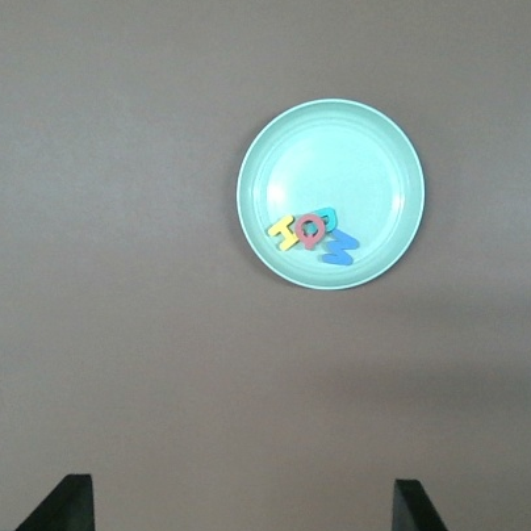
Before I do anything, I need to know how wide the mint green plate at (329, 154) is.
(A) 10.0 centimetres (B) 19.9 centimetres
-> (B) 19.9 centimetres
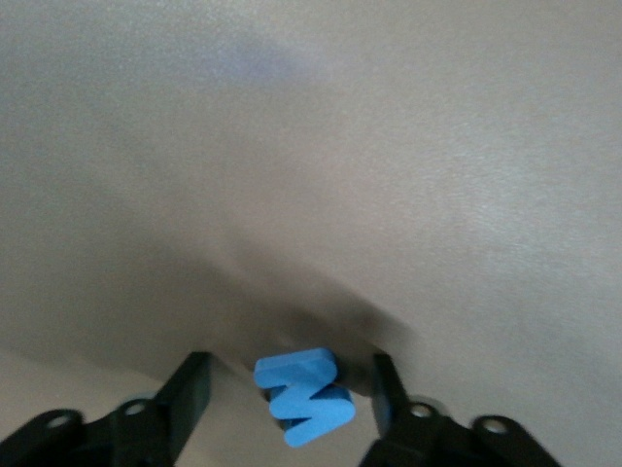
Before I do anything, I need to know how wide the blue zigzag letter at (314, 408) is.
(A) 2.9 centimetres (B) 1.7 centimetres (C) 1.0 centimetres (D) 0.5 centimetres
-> (A) 2.9 centimetres
